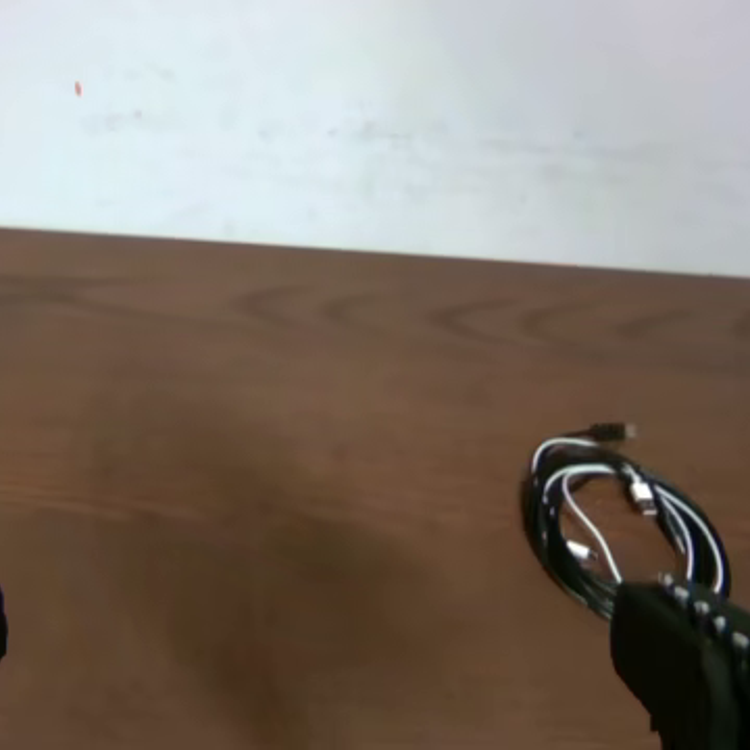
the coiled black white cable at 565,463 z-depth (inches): 22.4
